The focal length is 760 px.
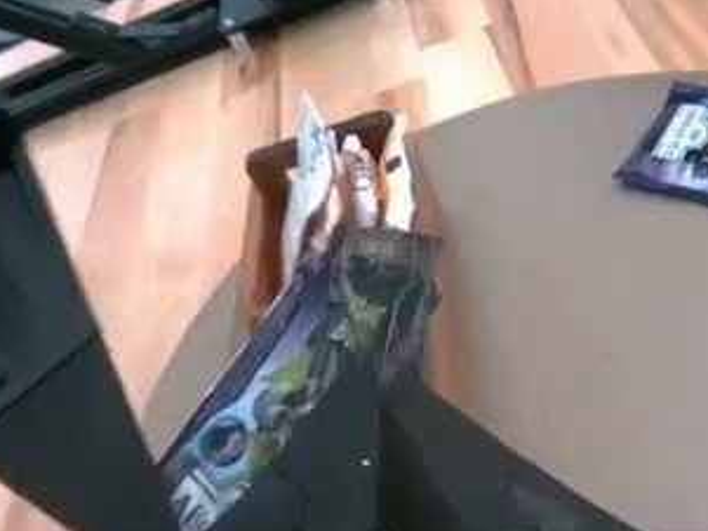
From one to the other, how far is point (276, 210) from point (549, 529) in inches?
11.66

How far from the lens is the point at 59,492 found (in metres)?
0.125

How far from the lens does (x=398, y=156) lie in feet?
0.983

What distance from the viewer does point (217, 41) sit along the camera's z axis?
575mm

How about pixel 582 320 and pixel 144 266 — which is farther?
pixel 144 266

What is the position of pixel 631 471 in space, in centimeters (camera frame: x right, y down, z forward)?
(9.2, 6.9, 25.9)

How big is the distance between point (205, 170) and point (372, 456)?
0.417 m

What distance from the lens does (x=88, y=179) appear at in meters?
0.525

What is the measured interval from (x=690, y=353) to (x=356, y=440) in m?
0.232

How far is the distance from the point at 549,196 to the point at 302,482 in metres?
0.304

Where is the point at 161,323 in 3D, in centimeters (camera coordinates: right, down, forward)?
(-10.2, 3.0, 39.5)

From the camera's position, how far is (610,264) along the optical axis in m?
0.318

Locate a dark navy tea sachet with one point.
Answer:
[309, 367]

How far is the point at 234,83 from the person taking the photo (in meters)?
0.536

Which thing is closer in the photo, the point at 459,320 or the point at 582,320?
the point at 582,320

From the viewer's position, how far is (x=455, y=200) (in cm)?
37.5

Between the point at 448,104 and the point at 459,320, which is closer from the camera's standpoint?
the point at 459,320

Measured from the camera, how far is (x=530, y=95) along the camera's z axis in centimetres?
40.6
